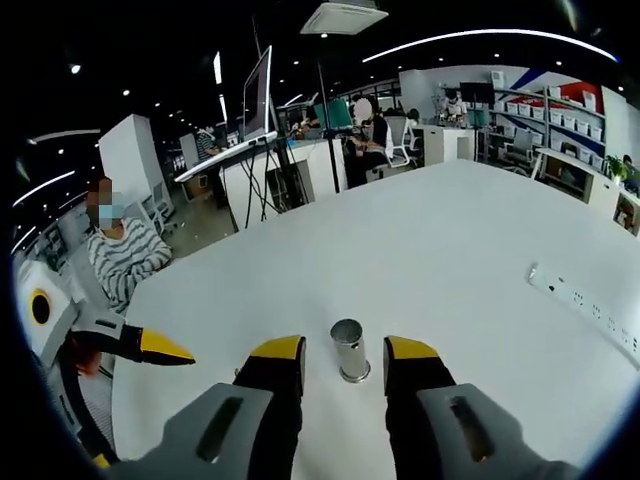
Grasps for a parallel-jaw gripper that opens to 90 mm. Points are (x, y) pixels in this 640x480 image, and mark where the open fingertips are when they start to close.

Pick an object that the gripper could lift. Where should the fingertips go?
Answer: [[322, 358], [378, 346]]

